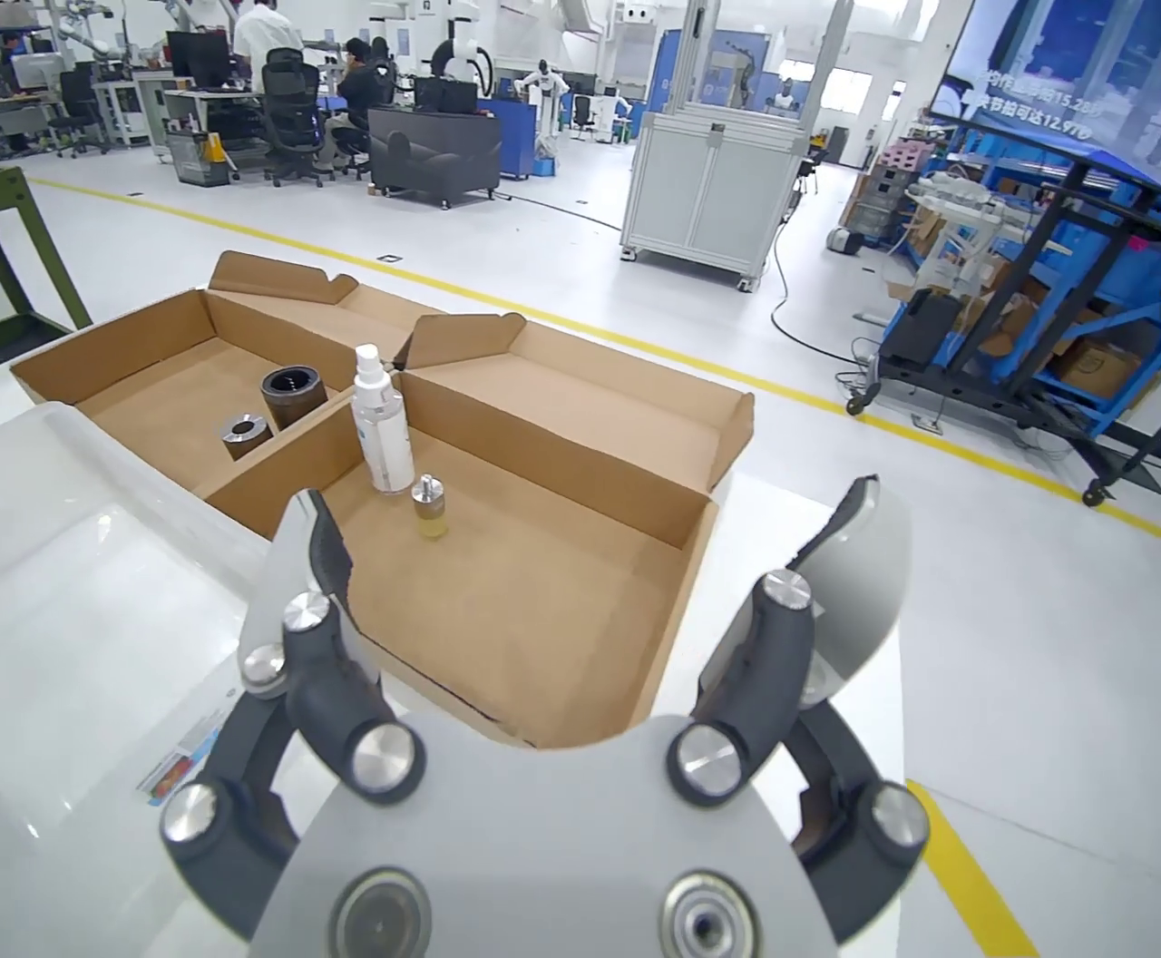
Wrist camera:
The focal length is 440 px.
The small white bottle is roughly 3.8 centimetres across.
